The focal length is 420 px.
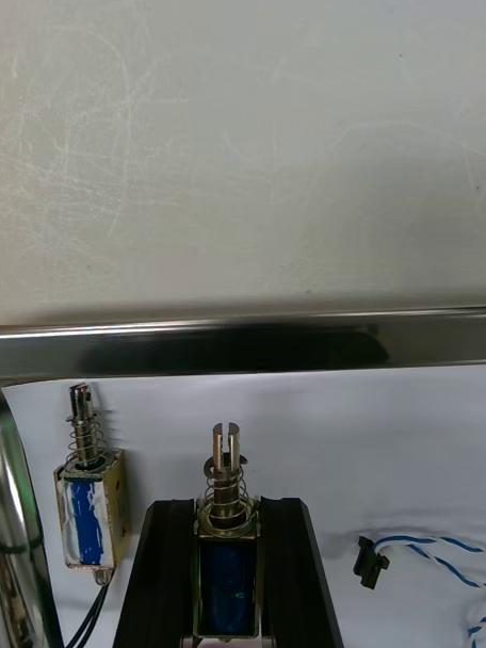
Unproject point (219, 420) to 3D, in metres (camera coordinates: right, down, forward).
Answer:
(-0.007, 0.028, 0.122)

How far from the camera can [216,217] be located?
0.106 metres

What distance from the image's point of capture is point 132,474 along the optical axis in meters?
0.127

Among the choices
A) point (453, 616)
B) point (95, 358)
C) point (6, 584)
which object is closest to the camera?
point (95, 358)

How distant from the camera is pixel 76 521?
11.6 centimetres

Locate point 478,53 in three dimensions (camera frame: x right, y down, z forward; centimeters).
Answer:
(5.5, -6.3, 9.7)

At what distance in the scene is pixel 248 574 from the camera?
0.096 meters

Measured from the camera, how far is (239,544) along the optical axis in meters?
0.096

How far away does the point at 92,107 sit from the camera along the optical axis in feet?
0.319

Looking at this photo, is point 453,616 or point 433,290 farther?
point 453,616

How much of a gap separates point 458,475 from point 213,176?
11.4 cm

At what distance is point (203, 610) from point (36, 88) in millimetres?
127

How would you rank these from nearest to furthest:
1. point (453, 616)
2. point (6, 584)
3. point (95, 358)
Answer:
1. point (95, 358)
2. point (6, 584)
3. point (453, 616)

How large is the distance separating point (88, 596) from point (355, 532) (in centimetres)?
9.2

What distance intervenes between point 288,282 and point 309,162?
3.1 cm

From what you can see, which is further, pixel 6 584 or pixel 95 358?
pixel 6 584

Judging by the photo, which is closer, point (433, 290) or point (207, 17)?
point (207, 17)

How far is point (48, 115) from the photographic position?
0.320 feet

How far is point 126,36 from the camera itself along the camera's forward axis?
93 mm

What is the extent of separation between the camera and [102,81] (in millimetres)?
96

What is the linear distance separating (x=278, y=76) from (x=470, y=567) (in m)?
0.161

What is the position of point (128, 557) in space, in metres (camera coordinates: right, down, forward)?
(-0.037, 0.076, 0.136)

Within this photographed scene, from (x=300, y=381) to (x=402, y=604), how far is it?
0.093 meters
